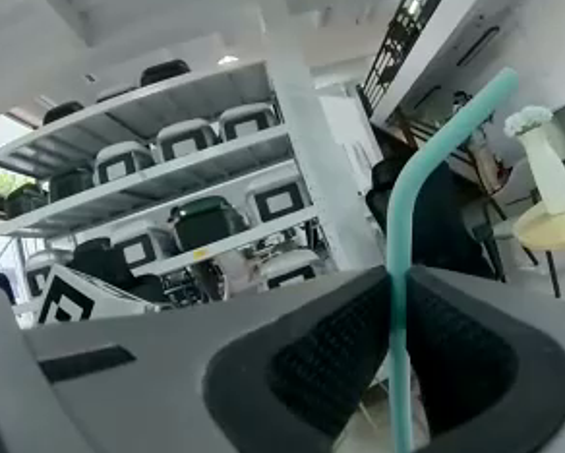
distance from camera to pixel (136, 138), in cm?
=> Looks like 205.5 centimeters.
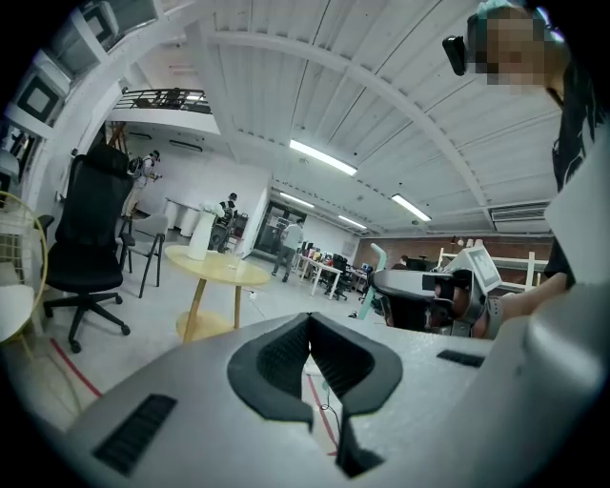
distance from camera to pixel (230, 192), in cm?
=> Looks like 369.5 centimeters.
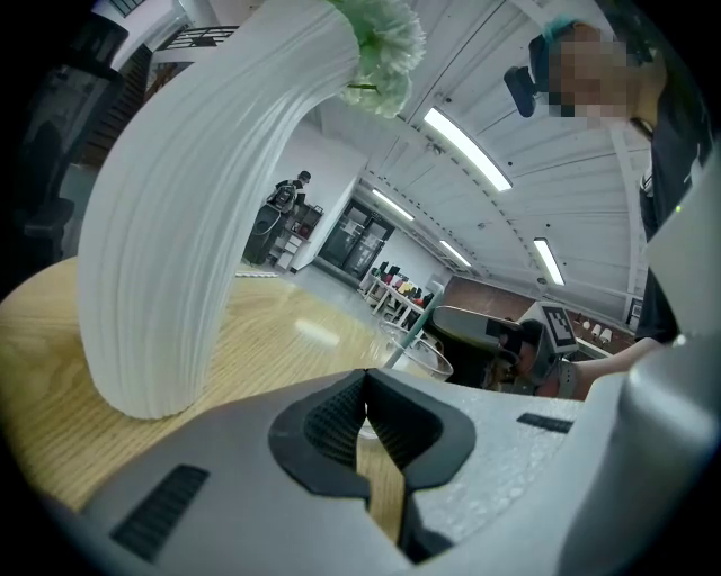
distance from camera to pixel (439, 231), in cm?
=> Looks like 431.1 centimeters.
